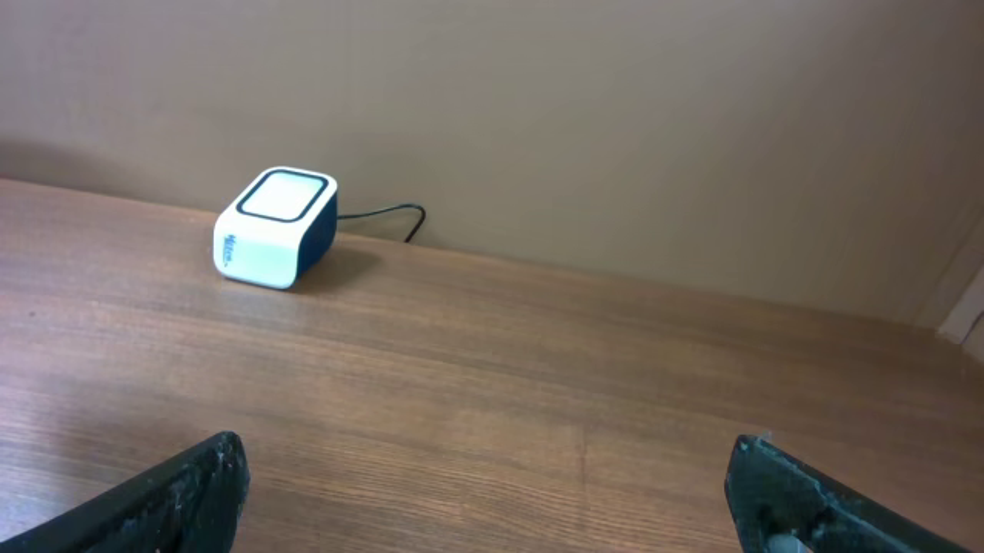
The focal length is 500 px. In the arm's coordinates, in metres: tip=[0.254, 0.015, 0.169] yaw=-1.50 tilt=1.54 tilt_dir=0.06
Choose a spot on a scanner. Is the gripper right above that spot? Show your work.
Scanner: pixel (279, 229)
Spot straight below the gripper: below the picture
Offset right in the picture ≈ -0.184 m
Offset up in the picture ≈ 0.376 m
Picture right, in the arm's axes = (cos(yaw), sin(yaw)) = (cos(-1.50), sin(-1.50)) = (0.071, -0.997)
Picture up, in the arm's axes = (-sin(yaw), cos(yaw)) = (0.997, 0.071)
Move = offset right * picture right + offset up * picture up = -0.184 * (0.071, -0.997) + 0.376 * (0.997, 0.071) = (0.362, 0.210) m
Goal = tip + move = (0.254, 0.015) + (0.362, 0.210) = (0.616, 0.225) m
Distance to move = sqrt(0.362^2 + 0.210^2) = 0.419 m
Lined up (within 0.02 m)? 0.419 >= 0.02, so no
